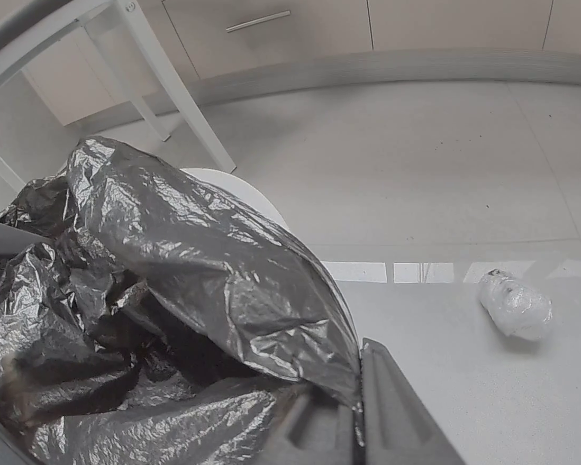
(1) Find the real distance, not the image one, between the spot at pixel (412, 348) and the spot at pixel (501, 113). No need to be exact.
Solution: About 50 cm.
(2) Work out how far the spot at pixel (412, 348) is from the camera's viewpoint. No need to be exact.
Solution: About 30 cm.
(3) Report the depth value at the spot at pixel (351, 131). No need to be exact.
Solution: About 53 cm.
